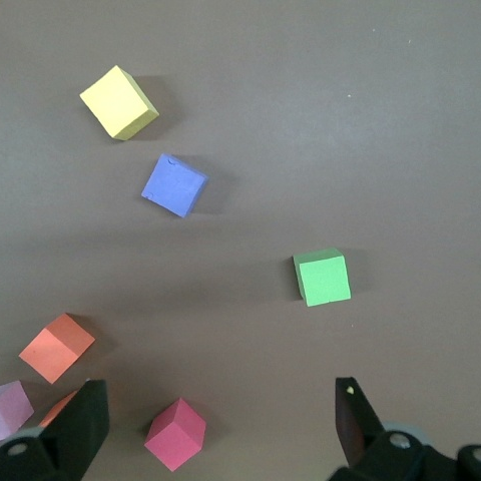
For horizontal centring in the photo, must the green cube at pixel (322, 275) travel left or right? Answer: left
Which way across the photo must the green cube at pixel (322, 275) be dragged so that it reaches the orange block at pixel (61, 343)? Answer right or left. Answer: left
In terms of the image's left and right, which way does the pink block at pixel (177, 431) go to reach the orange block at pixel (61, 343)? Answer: left
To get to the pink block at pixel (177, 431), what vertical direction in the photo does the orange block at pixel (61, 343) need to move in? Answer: down
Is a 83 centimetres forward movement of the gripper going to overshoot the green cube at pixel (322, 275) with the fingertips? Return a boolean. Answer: true
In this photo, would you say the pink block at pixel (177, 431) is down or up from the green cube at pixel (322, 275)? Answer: down
